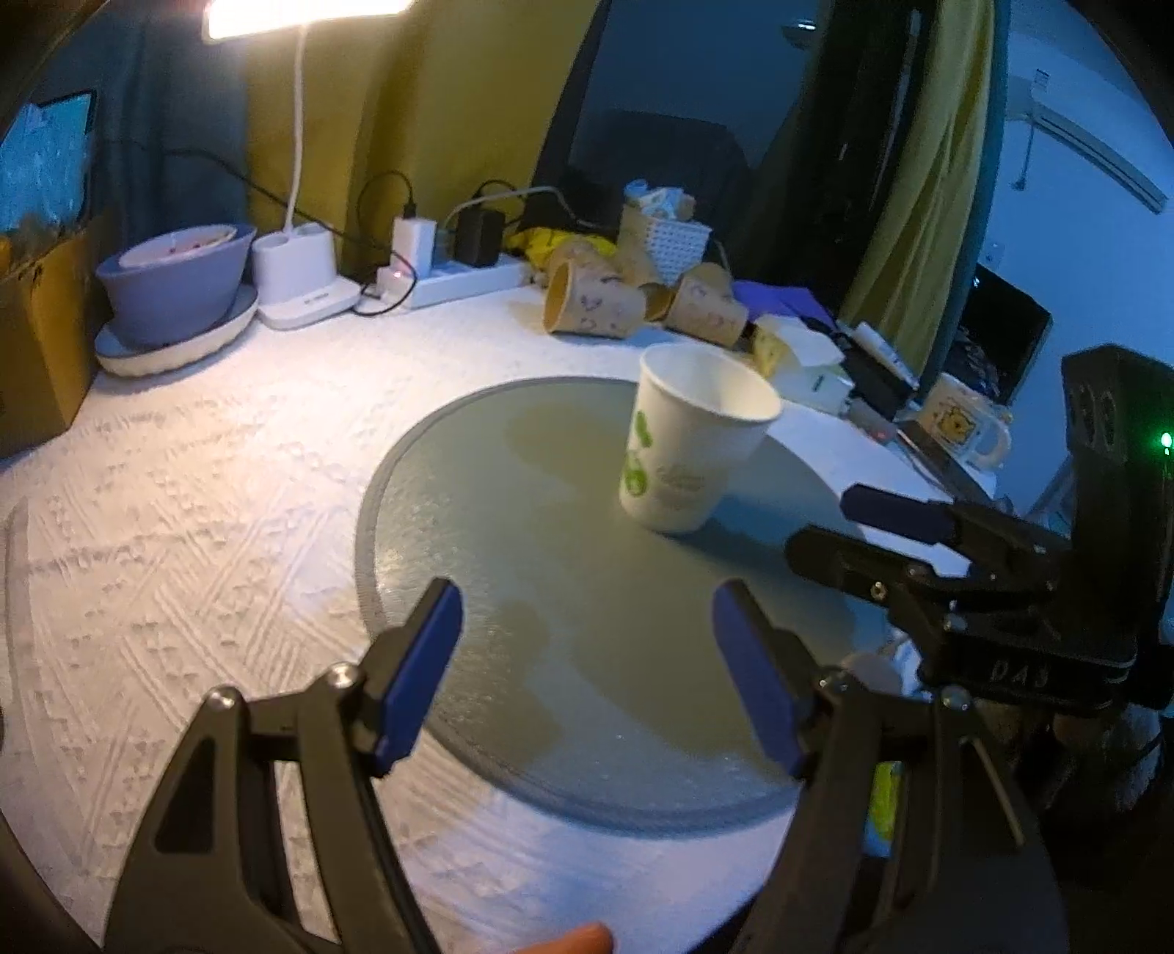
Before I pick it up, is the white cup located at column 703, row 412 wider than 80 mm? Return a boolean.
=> false
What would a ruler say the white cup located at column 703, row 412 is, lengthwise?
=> 100 mm
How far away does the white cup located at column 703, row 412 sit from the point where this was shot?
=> 178 mm
